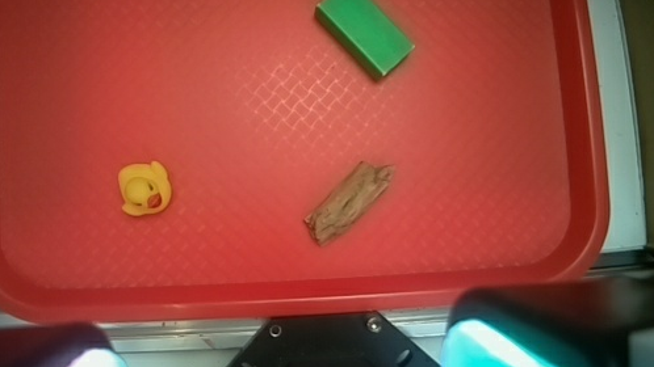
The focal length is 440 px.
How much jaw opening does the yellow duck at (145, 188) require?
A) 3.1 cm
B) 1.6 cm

A

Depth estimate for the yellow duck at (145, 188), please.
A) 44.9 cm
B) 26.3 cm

B

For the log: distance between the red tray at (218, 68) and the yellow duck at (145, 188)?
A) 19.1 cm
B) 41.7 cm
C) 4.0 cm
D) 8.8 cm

D

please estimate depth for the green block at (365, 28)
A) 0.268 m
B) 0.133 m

A

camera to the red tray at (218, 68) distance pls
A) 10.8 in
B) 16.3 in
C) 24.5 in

A

